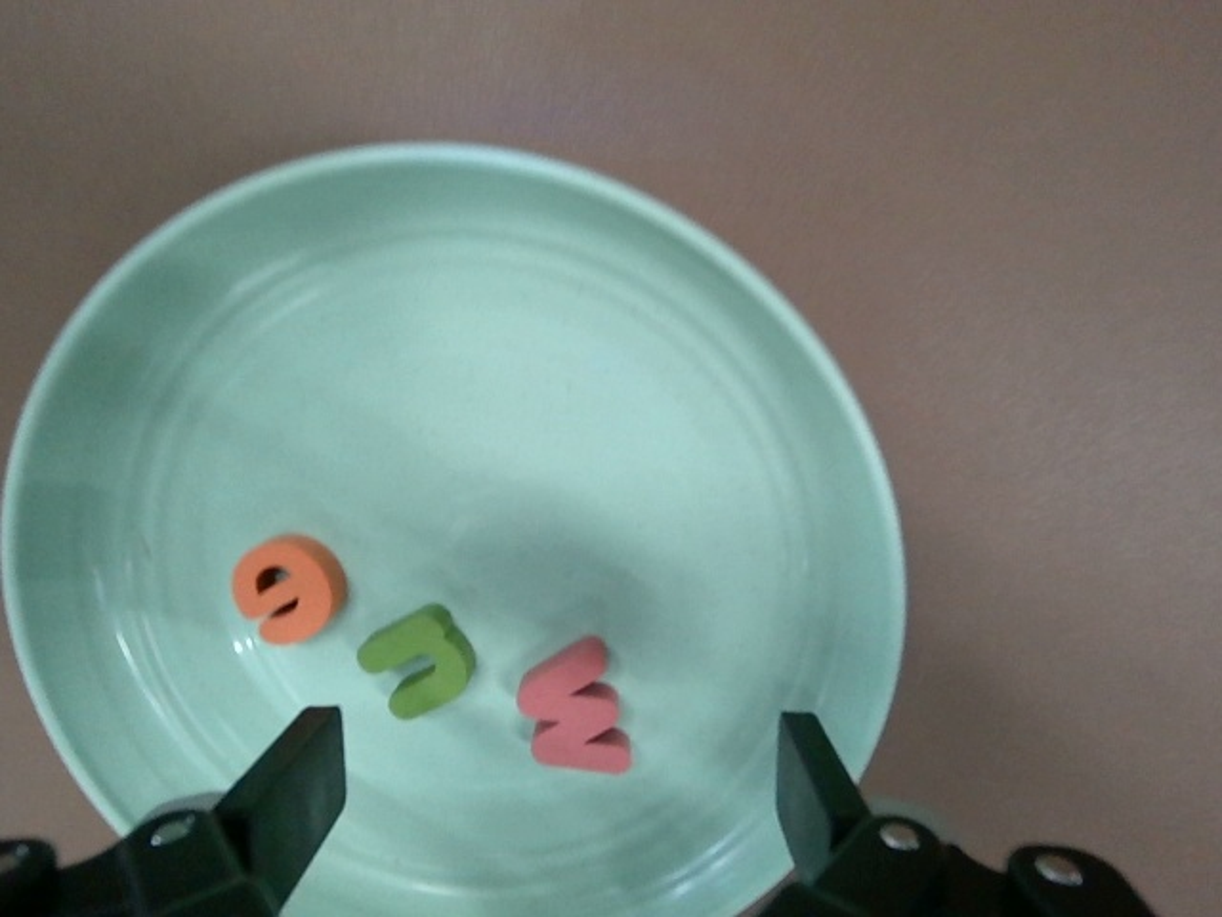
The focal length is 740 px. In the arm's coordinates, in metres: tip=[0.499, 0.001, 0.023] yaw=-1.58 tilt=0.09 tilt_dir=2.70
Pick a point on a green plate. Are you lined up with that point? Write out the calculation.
Green plate: pixel (472, 367)
Spot straight below the gripper: (574, 686)
Error right in the picture ≈ -0.022 m
Error up in the picture ≈ 0.079 m
Picture right, in the arm's axes = (cos(yaw), sin(yaw)) = (cos(-1.58), sin(-1.58)) = (-0.009, -1.000)
Picture up, in the arm's axes = (-sin(yaw), cos(yaw)) = (1.000, -0.009)
Move = error right · picture right + error up · picture up = -0.022 · (-0.009, -1.000) + 0.079 · (1.000, -0.009) = (0.079, 0.021) m
Target = tip + move = (0.499, 0.001) + (0.079, 0.021) = (0.578, 0.022) m
Length of the move = √(0.079² + 0.021²) = 0.082 m
Lined up (within 0.02 m)? 0.082 ≥ 0.02, so no
